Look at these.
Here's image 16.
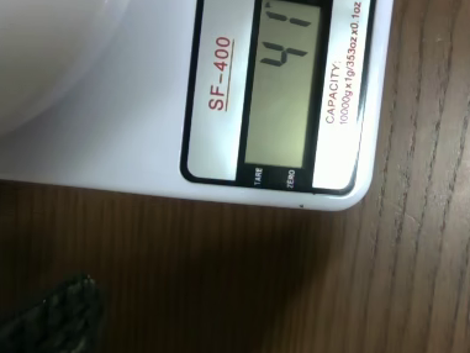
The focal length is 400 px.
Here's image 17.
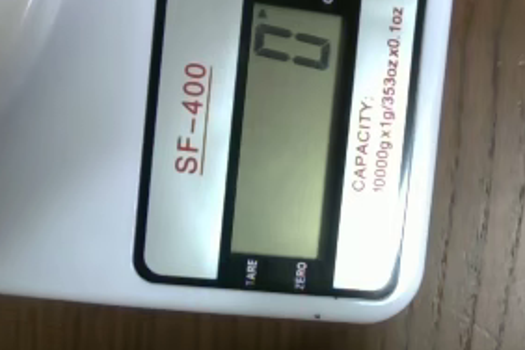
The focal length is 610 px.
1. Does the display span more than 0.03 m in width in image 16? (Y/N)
N.
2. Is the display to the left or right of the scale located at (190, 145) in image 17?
Right.
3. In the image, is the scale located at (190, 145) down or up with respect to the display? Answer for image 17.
Down.
